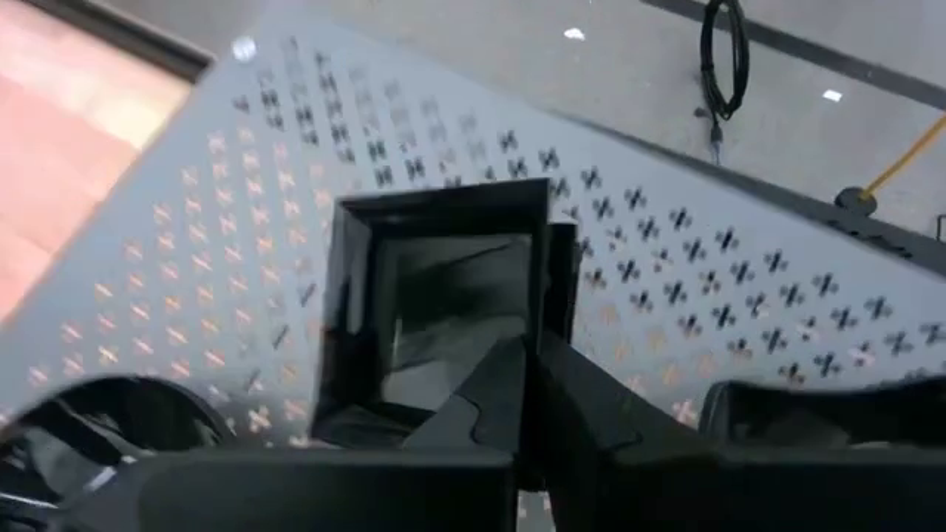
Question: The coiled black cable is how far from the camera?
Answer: 125.3 centimetres

